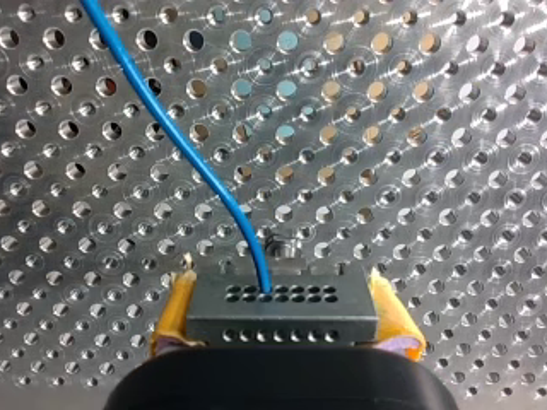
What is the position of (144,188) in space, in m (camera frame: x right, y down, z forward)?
(-0.064, -0.008, 0.256)

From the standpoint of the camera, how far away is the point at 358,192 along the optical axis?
0.25 m

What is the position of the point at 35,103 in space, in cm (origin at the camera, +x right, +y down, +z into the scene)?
(-10.9, -4.6, 23.8)

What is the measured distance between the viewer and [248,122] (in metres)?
0.24

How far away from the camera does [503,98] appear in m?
0.23

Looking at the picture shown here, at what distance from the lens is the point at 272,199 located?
254 mm

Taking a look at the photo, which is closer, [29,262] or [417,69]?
[417,69]

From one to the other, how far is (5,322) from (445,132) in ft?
0.83

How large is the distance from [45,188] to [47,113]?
0.123 feet

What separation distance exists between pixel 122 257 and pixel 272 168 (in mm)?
93

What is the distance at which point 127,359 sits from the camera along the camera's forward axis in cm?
29.6

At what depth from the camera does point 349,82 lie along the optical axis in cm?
23.1

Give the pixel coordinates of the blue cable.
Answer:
(192, 154)

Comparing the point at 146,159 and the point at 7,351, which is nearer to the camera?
the point at 146,159

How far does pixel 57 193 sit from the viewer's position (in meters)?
0.26

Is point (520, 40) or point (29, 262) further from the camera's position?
point (29, 262)

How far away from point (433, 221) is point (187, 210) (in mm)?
123

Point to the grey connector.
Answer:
(281, 299)

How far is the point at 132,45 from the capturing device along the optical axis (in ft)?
0.74
